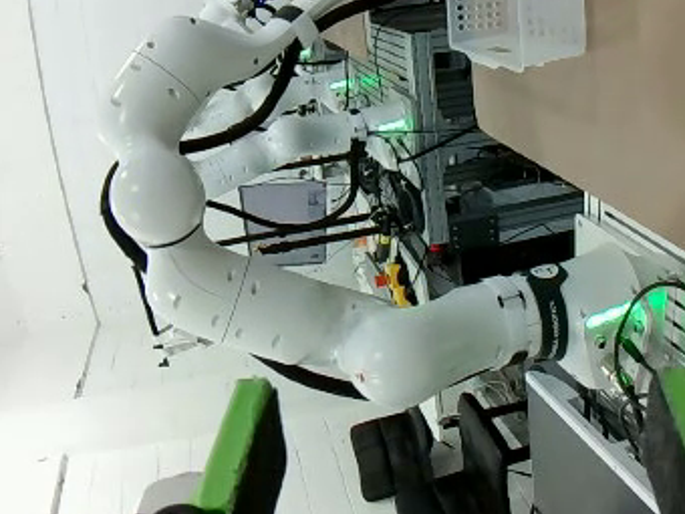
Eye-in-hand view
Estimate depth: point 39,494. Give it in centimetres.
I'd estimate 284.8 cm.
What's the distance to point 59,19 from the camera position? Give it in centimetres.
Estimated at 336.4 cm.
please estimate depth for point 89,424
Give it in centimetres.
Looks like 325.7 cm.
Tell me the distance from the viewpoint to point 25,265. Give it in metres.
I'd say 3.754 m.
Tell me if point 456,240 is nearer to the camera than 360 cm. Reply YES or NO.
YES.
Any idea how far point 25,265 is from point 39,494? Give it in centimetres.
~138.2 cm
